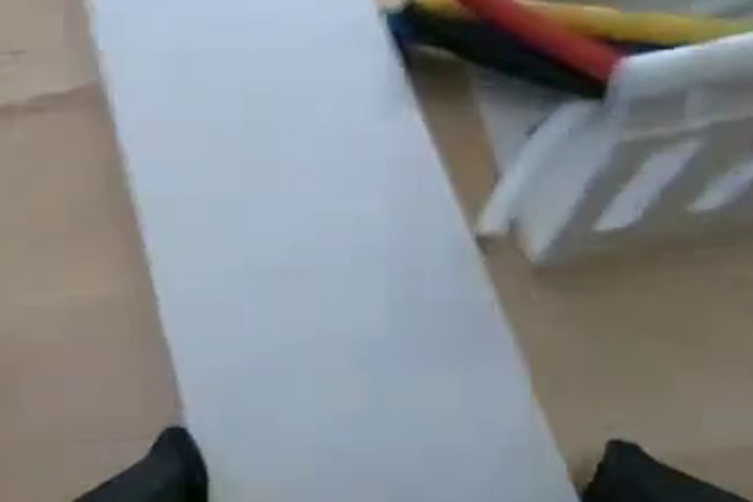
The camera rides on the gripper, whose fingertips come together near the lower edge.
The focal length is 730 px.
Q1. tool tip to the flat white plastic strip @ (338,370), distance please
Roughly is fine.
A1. Approximately 2 centimeters

